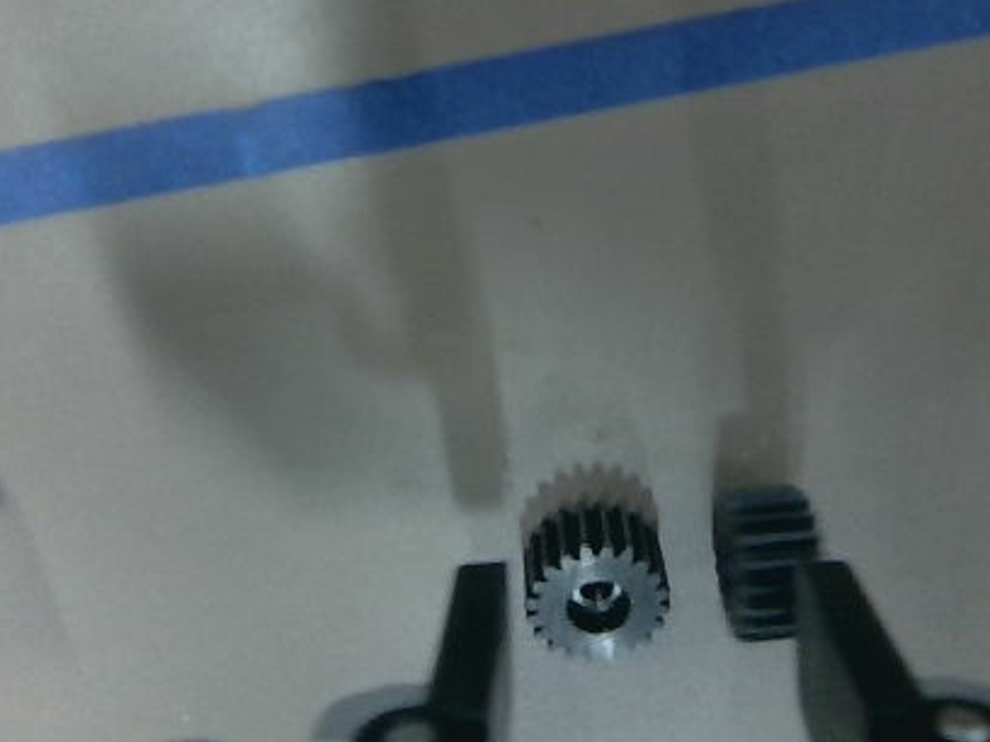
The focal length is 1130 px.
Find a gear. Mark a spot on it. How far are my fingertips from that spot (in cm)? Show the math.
Where the fingertips would meet: at (652, 628), depth: about 16.0 cm
Gear: at (598, 595), depth: about 16.8 cm
Ahead = object depth - fingertip depth = 16.8 - 16.0 = 0.8 cm
Right of the fingertips: about -0.7 cm
Down from the fingertips: about -0.2 cm
Distance = sqrt(ahead^2 + right^2 + down^2) = sqrt(0.8^2 + (-0.7)^2 + (-0.2)^2) = 1.1 cm
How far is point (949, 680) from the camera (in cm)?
18.8
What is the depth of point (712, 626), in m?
0.181
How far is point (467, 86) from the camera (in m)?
0.147
